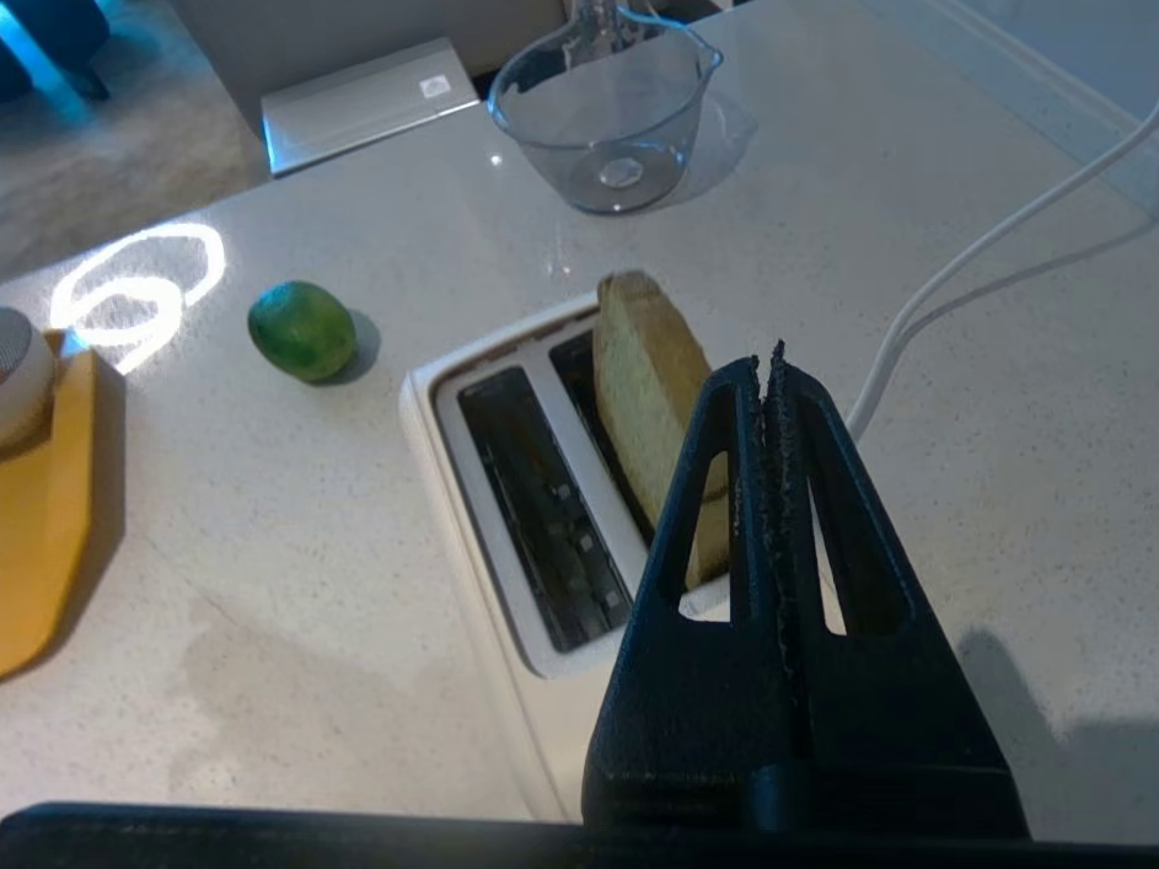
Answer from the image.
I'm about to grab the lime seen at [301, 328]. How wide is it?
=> Roughly 2.9in
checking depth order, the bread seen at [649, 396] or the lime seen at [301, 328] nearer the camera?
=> The bread
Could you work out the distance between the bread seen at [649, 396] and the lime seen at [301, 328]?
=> Roughly 14.7in
